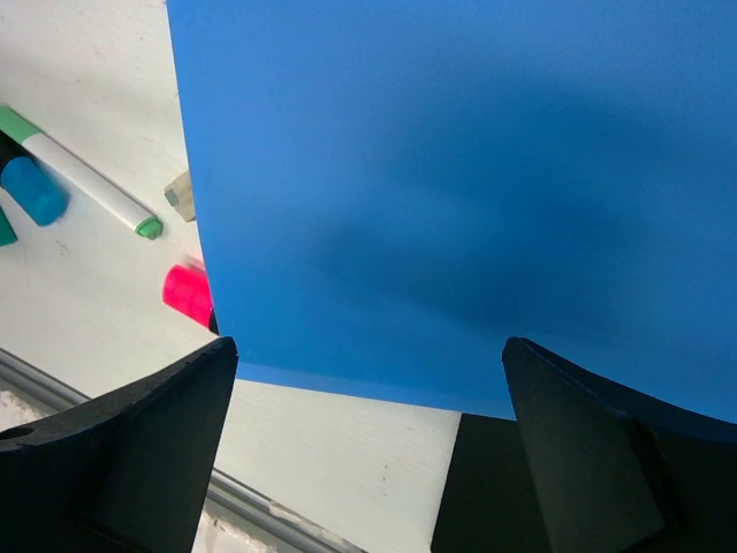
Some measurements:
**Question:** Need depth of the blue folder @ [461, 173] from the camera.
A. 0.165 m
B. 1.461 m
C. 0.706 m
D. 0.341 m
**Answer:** A

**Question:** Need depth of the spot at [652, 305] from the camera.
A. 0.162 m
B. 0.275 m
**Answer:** A

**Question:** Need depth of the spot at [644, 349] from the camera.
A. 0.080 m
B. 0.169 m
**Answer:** B

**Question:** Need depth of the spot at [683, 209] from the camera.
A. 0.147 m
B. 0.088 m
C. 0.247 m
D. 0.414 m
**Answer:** A

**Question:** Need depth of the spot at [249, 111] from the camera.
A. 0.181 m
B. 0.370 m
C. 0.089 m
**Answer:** A

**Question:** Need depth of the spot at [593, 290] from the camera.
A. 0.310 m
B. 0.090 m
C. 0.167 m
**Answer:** C

